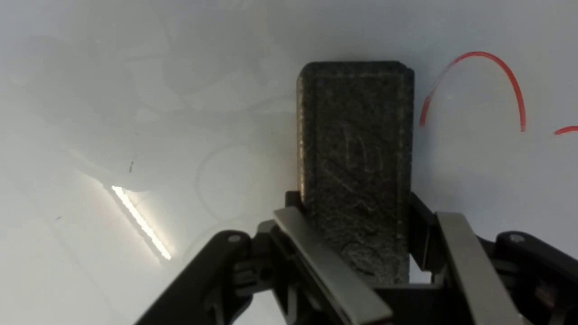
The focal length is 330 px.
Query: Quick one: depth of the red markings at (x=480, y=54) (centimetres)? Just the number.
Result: 17.4
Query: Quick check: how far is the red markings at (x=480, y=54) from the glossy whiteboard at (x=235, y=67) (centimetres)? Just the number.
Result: 12.9
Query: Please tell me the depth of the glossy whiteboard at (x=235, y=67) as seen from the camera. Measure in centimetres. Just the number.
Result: 17.6
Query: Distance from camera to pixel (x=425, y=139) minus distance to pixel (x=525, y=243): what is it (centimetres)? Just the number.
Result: 6.2
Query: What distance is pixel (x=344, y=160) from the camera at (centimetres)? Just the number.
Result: 14.0
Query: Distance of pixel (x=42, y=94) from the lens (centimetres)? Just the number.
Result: 17.6
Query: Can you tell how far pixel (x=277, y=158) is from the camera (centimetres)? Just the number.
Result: 18.0
